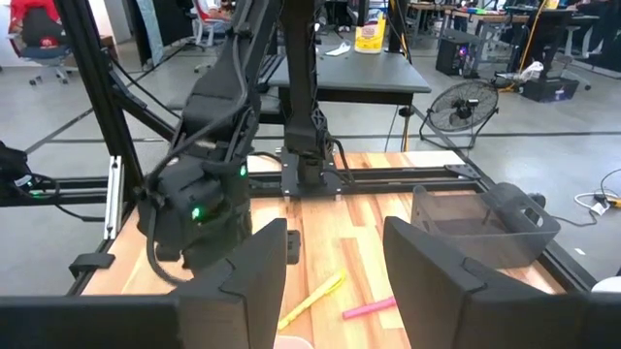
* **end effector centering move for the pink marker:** 4.9 centimeters right / 27.1 centimeters down
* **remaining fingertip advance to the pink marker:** 24.3 centimeters
